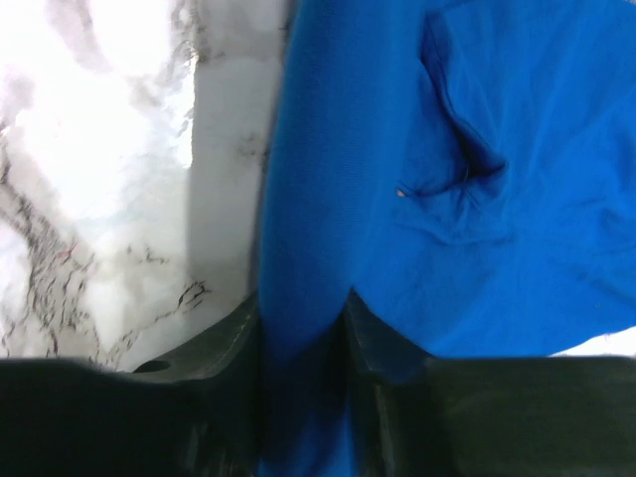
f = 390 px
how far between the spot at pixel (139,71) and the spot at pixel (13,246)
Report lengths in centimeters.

7.1 centimeters

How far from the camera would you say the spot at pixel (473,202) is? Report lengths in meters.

0.184 meters

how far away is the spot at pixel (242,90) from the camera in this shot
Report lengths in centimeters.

15.1 centimeters

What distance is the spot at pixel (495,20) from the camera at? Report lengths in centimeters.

19.9 centimeters

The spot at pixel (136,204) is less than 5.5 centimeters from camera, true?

No

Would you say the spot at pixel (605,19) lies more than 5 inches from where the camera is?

Yes

